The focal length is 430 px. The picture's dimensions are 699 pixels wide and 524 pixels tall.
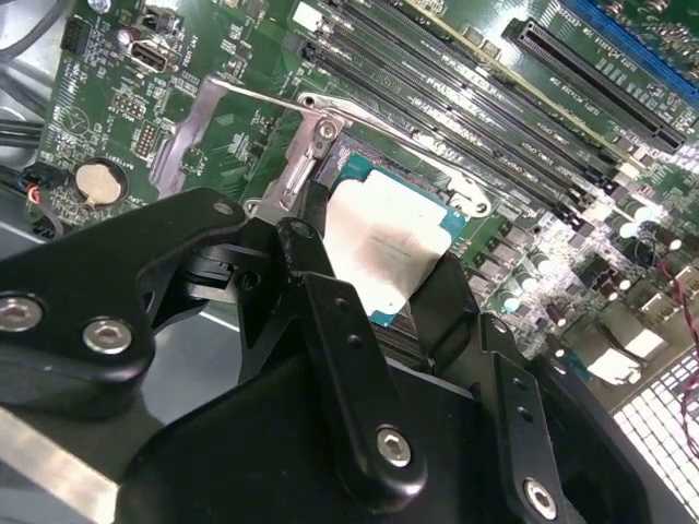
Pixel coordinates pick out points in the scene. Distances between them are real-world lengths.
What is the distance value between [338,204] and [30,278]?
0.290ft

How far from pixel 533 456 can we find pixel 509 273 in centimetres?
16.4

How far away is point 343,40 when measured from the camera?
6.73 inches

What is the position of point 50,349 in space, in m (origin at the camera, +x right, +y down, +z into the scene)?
(-0.038, 0.012, 0.055)

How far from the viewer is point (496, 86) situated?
182mm

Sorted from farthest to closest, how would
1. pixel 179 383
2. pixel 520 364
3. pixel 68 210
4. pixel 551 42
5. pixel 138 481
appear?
pixel 68 210
pixel 179 383
pixel 551 42
pixel 520 364
pixel 138 481

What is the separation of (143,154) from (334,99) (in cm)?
9.1

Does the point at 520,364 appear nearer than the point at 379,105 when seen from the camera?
Yes

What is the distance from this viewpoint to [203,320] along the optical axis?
22.8cm

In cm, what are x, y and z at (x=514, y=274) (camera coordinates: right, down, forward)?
(8.9, 0.8, 22.9)

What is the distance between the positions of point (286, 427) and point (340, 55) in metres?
0.154

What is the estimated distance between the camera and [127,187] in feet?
0.666

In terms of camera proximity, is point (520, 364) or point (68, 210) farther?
point (68, 210)

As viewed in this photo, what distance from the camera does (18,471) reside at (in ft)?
0.175

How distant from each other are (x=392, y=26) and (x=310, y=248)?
11.2cm

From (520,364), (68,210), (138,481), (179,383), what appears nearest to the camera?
(138,481)

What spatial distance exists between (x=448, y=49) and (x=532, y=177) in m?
0.071

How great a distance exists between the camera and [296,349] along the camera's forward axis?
0.089 meters

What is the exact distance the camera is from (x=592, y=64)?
17.2 cm

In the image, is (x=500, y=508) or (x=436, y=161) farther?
(x=436, y=161)

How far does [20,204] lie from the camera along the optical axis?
0.218m

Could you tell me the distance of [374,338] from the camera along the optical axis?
8.3 centimetres

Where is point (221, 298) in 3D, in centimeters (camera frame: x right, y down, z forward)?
(-3.1, 0.9, 10.5)
